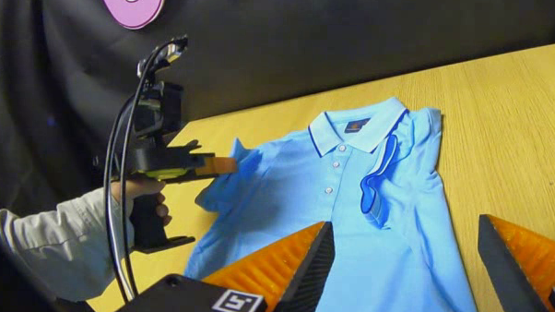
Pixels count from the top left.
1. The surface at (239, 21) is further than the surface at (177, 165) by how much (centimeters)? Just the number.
22.5
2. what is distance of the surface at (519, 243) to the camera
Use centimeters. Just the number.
9.0
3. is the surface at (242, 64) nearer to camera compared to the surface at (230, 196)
No.
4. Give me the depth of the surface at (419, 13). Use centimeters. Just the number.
40.4
